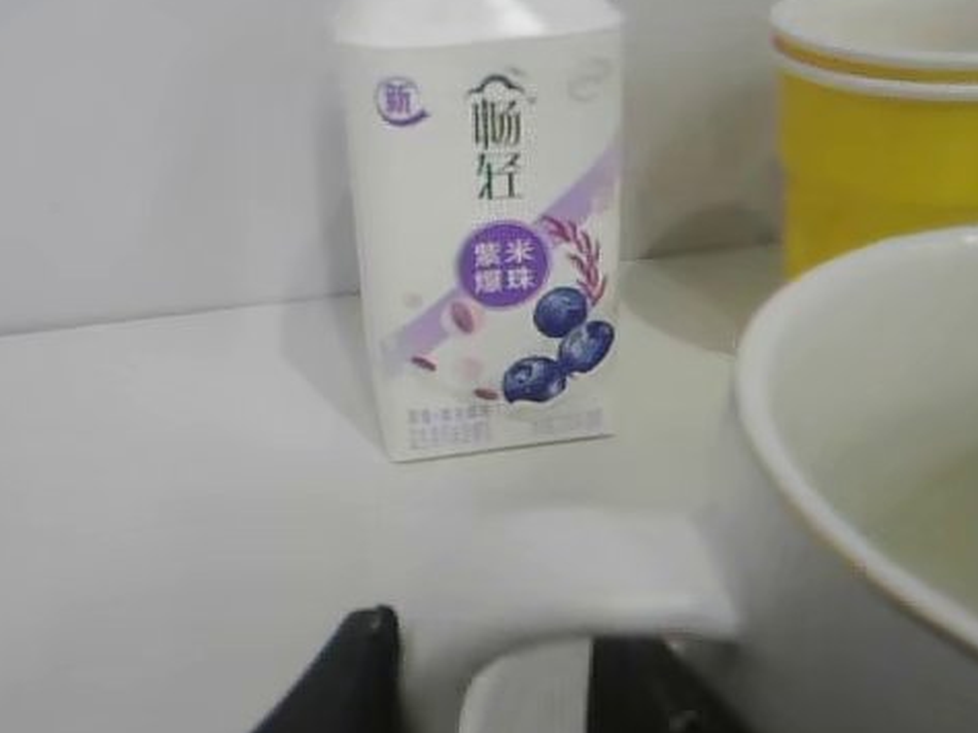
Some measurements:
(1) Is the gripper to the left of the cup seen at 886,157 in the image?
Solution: Yes
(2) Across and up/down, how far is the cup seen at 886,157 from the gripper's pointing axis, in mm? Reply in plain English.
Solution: To center the cup seen at 886,157 on the tool axis, the gripper moves 83 millimetres right and 46 millimetres up.
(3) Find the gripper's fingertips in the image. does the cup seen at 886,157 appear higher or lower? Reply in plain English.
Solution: In the image, the cup seen at 886,157 appears higher than the gripper's fingertips.
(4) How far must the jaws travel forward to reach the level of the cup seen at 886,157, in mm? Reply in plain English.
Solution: In the gripper's forward direction, the gap from the tips to the cup seen at 886,157 measures 116 millimetres.
